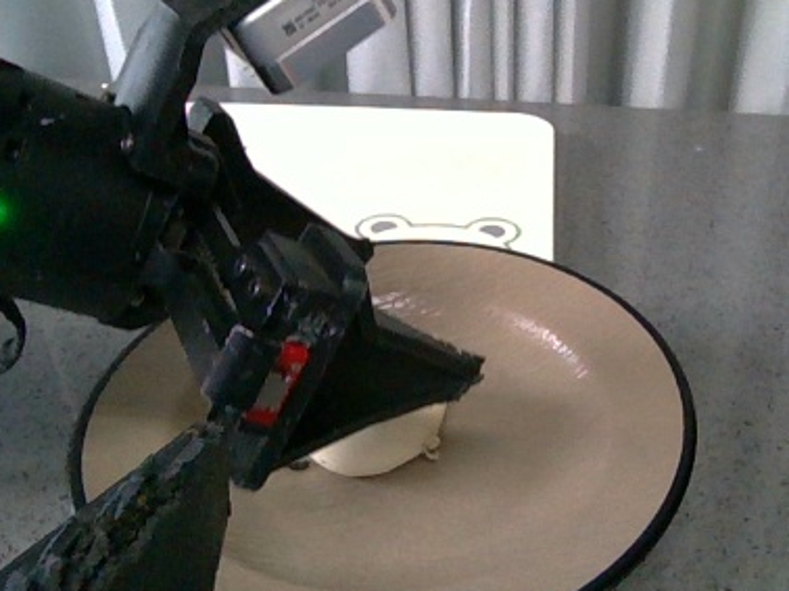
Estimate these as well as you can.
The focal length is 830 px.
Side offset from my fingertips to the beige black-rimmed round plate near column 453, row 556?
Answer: Left by 0.017 meters
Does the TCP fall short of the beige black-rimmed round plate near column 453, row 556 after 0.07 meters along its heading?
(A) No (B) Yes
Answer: B
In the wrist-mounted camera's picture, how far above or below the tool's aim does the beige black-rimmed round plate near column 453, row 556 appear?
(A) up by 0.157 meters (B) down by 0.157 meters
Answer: B
